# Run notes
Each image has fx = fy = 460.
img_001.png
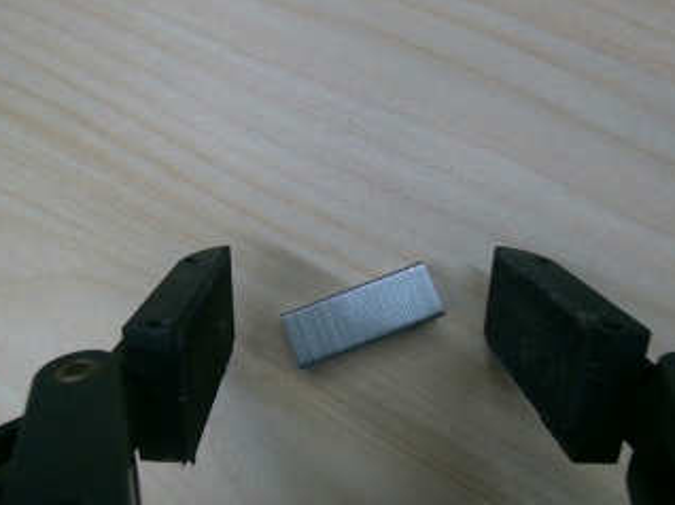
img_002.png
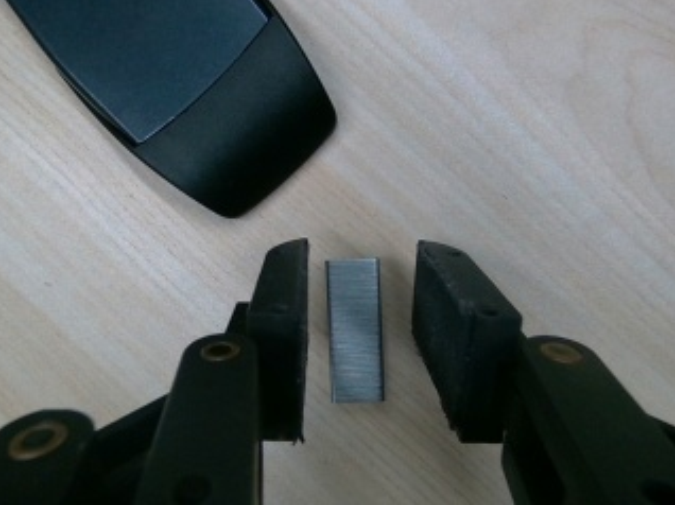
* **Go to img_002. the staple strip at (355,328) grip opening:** 11 mm.
